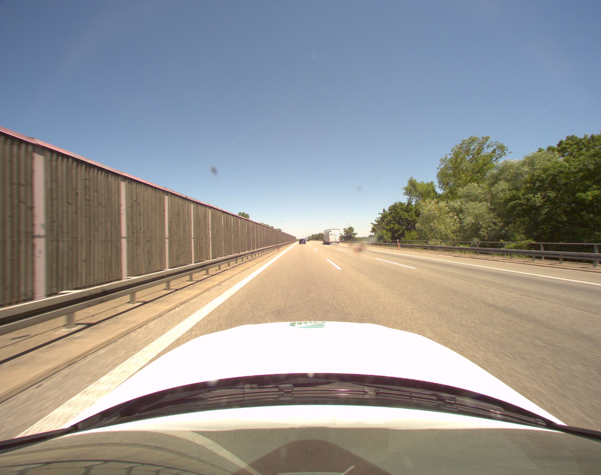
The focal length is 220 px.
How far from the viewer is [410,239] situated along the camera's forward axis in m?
35.0

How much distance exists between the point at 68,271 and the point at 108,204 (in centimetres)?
188

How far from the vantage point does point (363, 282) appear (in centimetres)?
774

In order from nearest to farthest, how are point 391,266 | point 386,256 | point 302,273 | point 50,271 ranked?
point 50,271
point 302,273
point 391,266
point 386,256

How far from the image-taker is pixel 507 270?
401 inches

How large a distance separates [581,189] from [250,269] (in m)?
24.7

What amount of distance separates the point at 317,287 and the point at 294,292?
3.37ft

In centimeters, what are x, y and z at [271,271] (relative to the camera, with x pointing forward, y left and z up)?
(1079, 161, -166)

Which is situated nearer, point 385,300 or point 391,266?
point 385,300

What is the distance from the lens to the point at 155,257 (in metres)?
7.65

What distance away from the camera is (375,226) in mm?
56233

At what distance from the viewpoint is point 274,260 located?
647 inches

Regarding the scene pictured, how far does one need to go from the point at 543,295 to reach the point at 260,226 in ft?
81.3

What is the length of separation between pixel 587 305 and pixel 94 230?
11.4 metres

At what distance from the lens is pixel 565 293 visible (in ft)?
19.6

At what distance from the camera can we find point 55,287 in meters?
4.52

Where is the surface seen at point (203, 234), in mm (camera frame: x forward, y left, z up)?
(11430, 5160, 98)

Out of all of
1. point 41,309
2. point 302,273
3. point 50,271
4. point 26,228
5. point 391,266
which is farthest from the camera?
point 391,266

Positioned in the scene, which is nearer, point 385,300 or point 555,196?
point 385,300

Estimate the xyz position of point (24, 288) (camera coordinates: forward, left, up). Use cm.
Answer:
(401, 500, -92)

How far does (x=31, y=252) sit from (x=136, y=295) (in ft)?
6.11

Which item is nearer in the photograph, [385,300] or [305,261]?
[385,300]

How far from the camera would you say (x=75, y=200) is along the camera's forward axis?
4.99 metres
